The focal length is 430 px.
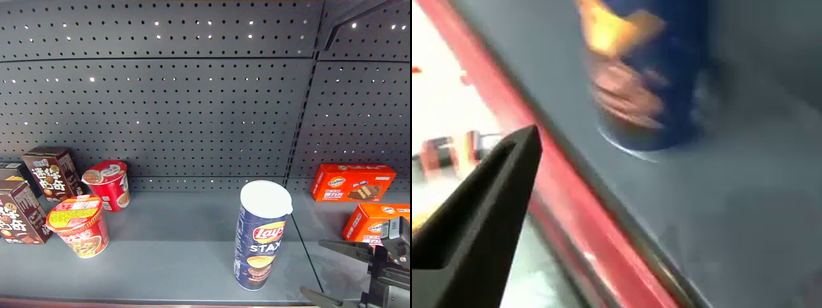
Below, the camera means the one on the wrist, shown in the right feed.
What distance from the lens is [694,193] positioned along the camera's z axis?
0.229 metres

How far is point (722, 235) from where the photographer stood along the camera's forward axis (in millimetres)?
214

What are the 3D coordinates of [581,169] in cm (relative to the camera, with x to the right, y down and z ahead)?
(-1.9, 0.9, 25.0)

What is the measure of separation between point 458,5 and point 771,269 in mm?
309

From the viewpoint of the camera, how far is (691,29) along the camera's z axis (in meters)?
0.188

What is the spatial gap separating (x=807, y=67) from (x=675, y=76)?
0.365 ft

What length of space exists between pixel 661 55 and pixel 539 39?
151mm

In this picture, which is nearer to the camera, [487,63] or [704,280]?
[704,280]

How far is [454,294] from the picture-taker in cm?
7.6

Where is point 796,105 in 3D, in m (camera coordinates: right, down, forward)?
(0.109, -0.030, 0.249)

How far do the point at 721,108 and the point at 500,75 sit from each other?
0.490 feet

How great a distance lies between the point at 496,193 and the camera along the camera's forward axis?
0.094m

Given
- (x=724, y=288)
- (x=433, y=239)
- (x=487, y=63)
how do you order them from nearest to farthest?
1. (x=433, y=239)
2. (x=724, y=288)
3. (x=487, y=63)

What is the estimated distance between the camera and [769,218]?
0.706 ft

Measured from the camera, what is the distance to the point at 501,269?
9.7 cm

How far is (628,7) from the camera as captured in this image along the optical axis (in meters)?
0.173

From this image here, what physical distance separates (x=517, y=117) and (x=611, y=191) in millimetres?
87

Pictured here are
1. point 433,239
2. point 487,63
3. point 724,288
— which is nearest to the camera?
point 433,239

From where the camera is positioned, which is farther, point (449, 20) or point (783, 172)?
point (449, 20)

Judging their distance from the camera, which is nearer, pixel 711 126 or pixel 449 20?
pixel 711 126

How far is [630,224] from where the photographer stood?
0.739ft

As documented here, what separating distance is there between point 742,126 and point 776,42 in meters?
0.072

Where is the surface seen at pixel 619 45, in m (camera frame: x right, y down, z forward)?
(0.002, -0.048, 0.189)
